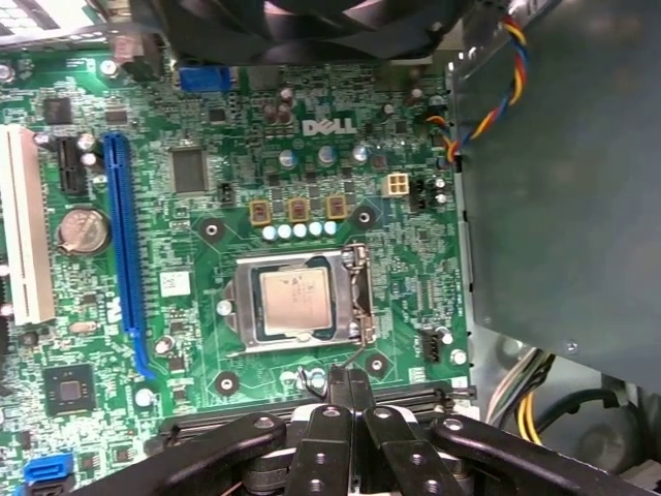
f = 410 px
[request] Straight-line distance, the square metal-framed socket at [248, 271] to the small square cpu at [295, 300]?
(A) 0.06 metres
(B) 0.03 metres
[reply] B
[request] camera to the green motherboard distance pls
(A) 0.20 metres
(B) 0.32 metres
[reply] A
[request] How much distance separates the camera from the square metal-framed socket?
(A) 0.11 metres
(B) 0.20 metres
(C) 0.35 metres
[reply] B
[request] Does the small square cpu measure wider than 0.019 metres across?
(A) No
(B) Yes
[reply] B
